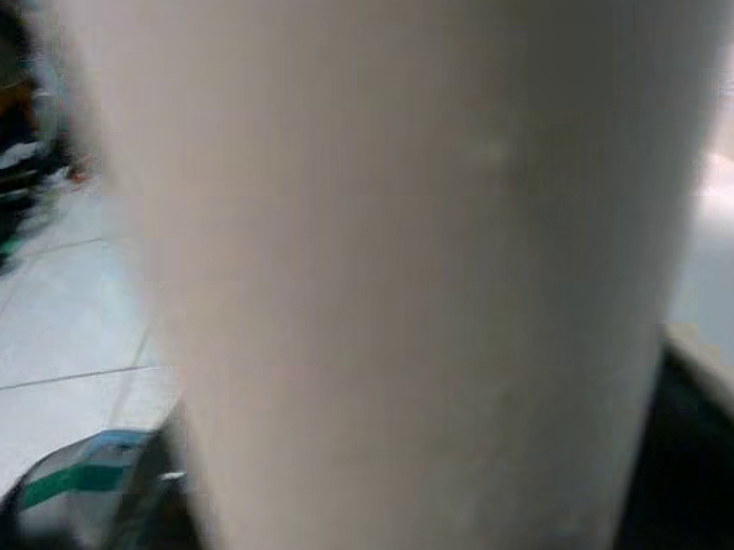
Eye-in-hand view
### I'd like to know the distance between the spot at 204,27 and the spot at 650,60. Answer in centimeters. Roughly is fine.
3cm

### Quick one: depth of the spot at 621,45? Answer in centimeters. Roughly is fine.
4cm

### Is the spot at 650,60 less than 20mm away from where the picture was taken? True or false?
False

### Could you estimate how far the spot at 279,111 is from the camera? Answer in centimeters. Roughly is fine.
4cm

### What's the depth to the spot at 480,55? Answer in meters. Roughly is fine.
0.04m

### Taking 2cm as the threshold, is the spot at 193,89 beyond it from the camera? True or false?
True

